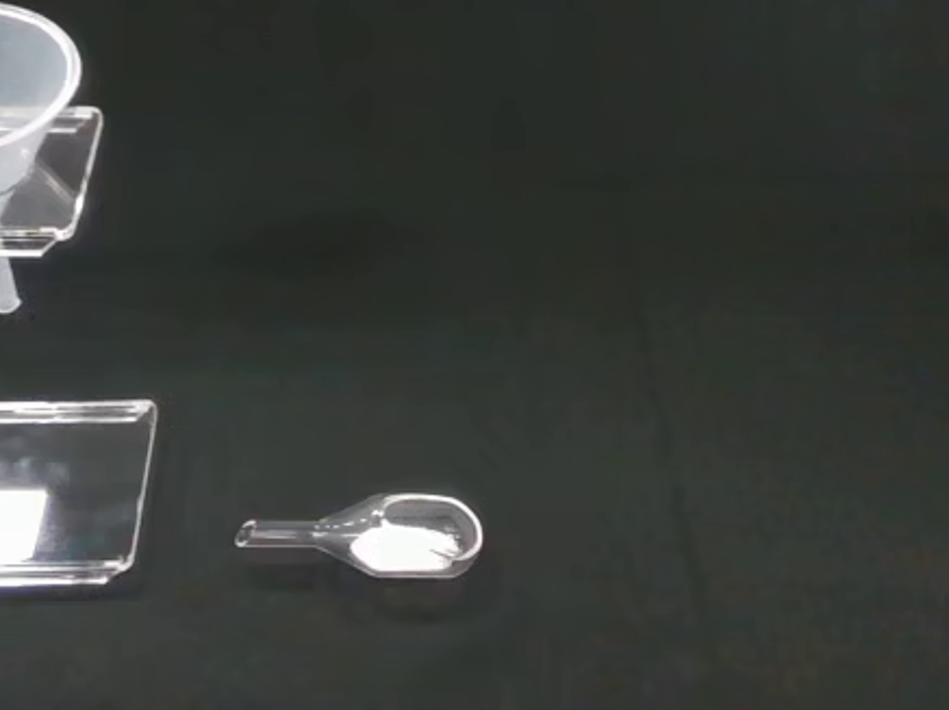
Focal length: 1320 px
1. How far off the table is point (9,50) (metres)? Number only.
0.212
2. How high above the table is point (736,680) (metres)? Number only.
0.000
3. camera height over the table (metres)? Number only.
0.490
